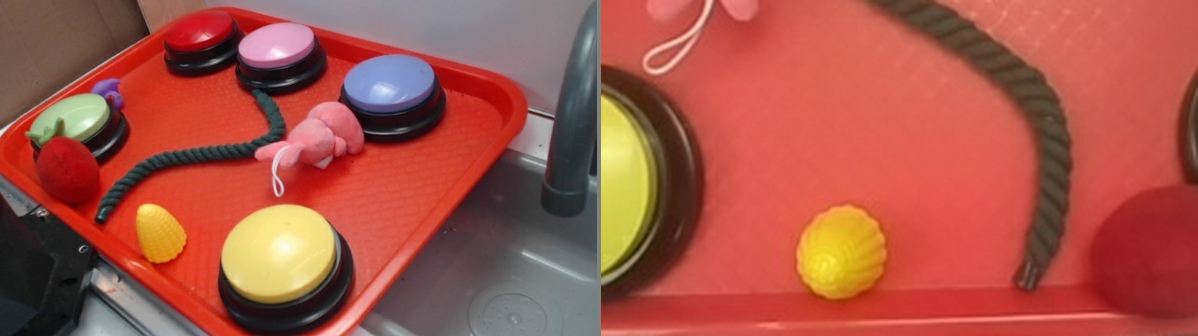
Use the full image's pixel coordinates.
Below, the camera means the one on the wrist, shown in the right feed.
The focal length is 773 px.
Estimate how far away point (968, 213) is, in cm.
28.8
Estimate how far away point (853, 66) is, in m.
0.289
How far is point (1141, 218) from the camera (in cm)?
25.7
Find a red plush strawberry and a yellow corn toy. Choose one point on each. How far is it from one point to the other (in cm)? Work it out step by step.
Red plush strawberry: at (1171, 255), depth ≈ 24.4 cm
Yellow corn toy: at (842, 255), depth ≈ 25.5 cm
Difference across the image ≈ 10.6 cm
Depth difference = 25.5 - 24.4 = 1.1 cm
Distance = √(difference across the image² + depth difference²) = √(10.6² + 1.1²) = 10.7 cm
